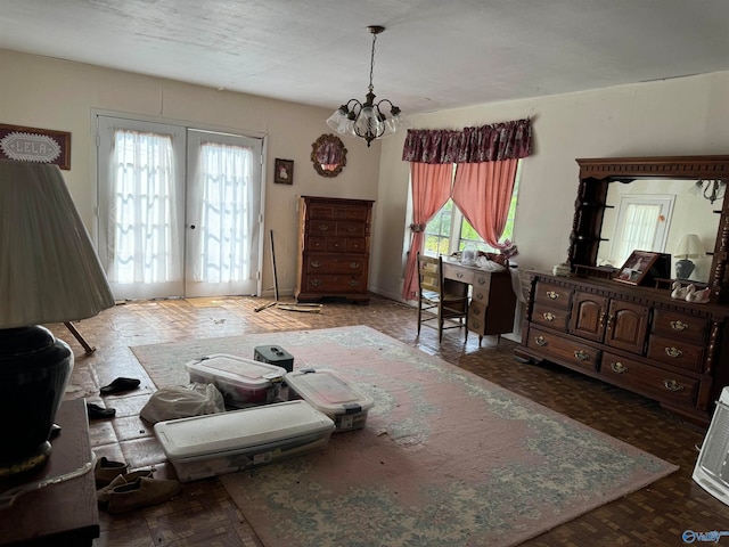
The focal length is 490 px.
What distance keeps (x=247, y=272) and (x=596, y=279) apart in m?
4.08

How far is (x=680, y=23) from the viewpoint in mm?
2727

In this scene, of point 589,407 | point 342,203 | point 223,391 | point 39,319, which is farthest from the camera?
point 342,203

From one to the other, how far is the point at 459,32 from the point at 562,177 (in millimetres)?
1978

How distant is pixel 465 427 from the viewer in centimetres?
293

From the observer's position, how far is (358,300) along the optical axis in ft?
20.6

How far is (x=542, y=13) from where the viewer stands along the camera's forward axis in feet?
9.01

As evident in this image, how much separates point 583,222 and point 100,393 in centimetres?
396

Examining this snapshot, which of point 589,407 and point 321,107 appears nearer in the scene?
point 589,407

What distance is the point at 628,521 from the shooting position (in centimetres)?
214

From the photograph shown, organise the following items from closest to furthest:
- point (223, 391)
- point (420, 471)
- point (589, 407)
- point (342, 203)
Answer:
point (420, 471)
point (223, 391)
point (589, 407)
point (342, 203)

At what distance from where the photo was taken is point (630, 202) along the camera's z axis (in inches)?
158

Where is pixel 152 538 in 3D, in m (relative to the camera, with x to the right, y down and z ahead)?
(-0.80, 1.00, 1.83)

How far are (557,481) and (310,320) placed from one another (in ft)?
10.7

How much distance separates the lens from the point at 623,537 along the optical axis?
79.7 inches

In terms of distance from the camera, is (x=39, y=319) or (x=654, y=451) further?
(x=654, y=451)

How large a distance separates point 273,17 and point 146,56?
190cm

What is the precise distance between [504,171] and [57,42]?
427 centimetres

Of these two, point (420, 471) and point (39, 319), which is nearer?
point (39, 319)

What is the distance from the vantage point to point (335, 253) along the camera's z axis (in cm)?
615

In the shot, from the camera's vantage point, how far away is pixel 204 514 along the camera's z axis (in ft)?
6.54

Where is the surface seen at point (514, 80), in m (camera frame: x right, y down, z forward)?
(1.29, -1.66, 4.20)

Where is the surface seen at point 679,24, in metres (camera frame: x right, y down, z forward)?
(1.78, -1.40, 2.74)
